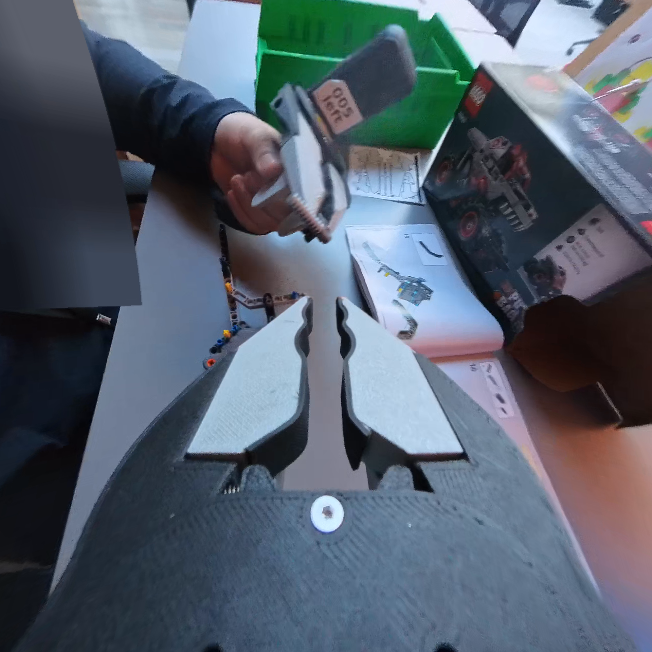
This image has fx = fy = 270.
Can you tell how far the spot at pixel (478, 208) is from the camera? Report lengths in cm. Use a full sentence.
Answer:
Seen from the camera, the spot at pixel (478, 208) lies at a depth of 30.1 centimeters.
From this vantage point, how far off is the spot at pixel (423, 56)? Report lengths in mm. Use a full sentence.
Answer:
The distance from the camera to the spot at pixel (423, 56) is 477 millimeters.
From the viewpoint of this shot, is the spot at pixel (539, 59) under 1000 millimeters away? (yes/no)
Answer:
No
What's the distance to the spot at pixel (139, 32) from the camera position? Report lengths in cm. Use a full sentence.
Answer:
The z-distance from the camera to the spot at pixel (139, 32) is 206.3 centimeters.
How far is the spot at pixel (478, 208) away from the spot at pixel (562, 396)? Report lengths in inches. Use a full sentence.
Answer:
Measured in 3D, the distance from the spot at pixel (478, 208) to the spot at pixel (562, 396) is 8.4 inches.
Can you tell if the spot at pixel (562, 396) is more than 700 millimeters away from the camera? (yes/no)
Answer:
No
